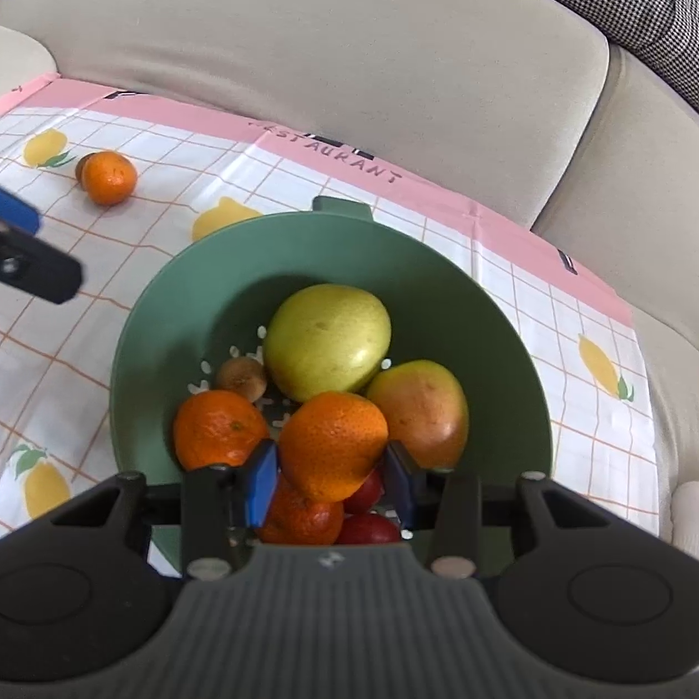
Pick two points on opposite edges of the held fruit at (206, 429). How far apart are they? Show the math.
Actual size: about 4.6 cm
Opposite edges: (172, 433), (267, 424)
Apparent size = sqrt((267 - 172)^2 + (433 - 424)^2) = 95 px
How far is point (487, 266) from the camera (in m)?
0.36
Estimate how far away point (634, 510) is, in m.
0.27
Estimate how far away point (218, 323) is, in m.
0.22
